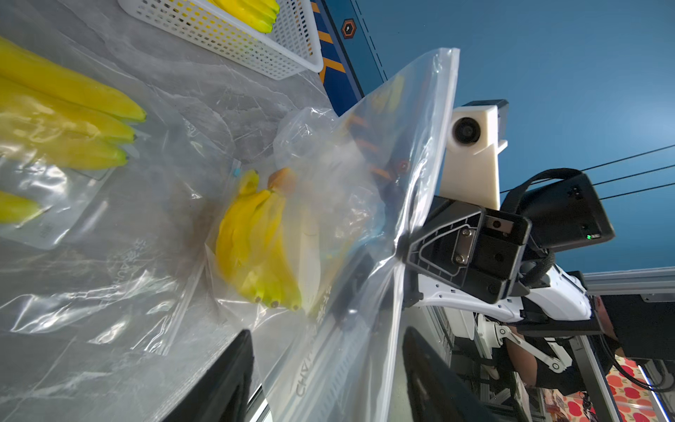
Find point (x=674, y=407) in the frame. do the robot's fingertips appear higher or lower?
Higher.

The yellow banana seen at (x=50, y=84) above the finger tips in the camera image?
Yes.

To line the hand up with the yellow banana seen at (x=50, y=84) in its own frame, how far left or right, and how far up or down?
Left by 27.1 centimeters; up by 8.4 centimeters.

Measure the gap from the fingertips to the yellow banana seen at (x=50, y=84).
~34.3 centimeters.

